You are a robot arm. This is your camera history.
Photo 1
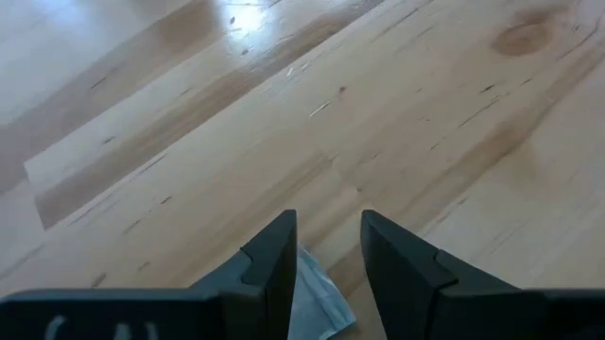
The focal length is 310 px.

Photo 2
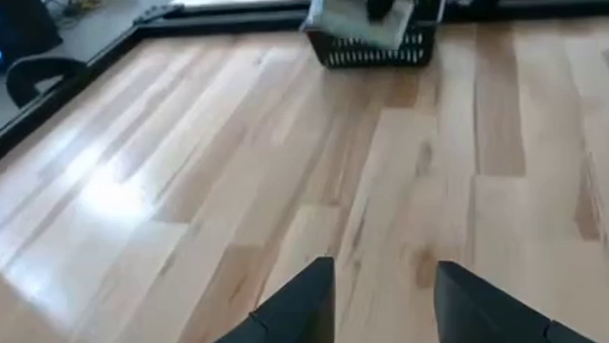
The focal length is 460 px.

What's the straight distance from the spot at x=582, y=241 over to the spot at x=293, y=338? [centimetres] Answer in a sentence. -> Measured point to point, the spot at x=582, y=241 and the spot at x=293, y=338 are 29.5 cm apart.
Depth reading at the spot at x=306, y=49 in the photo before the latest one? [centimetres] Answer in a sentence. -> The depth of the spot at x=306, y=49 in the photo before the latest one is 15.3 cm.
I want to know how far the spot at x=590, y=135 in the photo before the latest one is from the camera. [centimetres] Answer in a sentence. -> The spot at x=590, y=135 in the photo before the latest one has a depth from the camera of 11.3 cm.
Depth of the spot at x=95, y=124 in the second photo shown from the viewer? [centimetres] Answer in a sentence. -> The camera depth at the spot at x=95, y=124 in the second photo shown is 56.5 cm.
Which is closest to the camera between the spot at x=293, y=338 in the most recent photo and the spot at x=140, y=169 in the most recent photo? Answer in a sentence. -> Of the spot at x=293, y=338 in the most recent photo and the spot at x=140, y=169 in the most recent photo, the camera is closer to the spot at x=293, y=338 in the most recent photo.
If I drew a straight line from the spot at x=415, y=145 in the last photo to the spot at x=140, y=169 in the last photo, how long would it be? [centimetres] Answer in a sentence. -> A straight line from the spot at x=415, y=145 in the last photo to the spot at x=140, y=169 in the last photo would be 26.7 cm long.
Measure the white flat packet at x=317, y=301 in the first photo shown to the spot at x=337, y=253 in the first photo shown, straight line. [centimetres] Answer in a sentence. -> The real-world distance between the white flat packet at x=317, y=301 in the first photo shown and the spot at x=337, y=253 in the first photo shown is approximately 1.7 cm.
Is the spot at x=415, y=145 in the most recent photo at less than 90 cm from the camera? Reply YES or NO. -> YES
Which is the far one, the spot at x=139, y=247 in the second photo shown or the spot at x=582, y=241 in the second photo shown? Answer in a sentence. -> Looking at the spot at x=139, y=247 in the second photo shown and the spot at x=582, y=241 in the second photo shown, the one further back is the spot at x=139, y=247 in the second photo shown.
